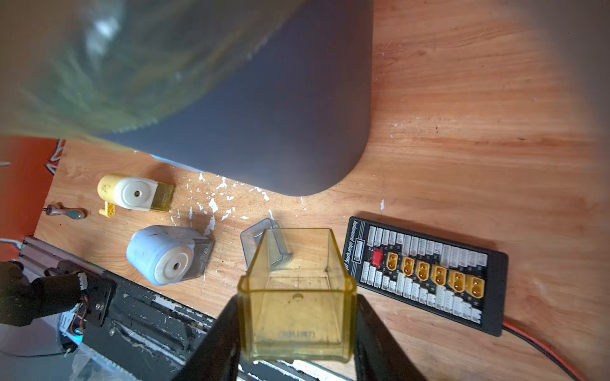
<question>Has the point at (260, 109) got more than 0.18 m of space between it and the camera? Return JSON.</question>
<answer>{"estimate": false}</answer>
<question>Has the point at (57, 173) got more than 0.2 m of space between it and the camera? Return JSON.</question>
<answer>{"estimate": true}</answer>
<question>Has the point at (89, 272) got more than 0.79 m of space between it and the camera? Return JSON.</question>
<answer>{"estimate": false}</answer>
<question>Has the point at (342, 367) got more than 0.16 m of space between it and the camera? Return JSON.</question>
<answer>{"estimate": true}</answer>
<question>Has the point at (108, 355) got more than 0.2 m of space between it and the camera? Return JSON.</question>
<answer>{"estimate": true}</answer>
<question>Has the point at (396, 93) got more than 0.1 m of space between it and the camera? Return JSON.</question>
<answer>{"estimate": true}</answer>
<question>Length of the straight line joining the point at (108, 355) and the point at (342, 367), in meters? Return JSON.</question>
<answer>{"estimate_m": 0.404}</answer>
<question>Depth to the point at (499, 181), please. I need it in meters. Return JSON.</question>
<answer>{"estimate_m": 0.220}</answer>
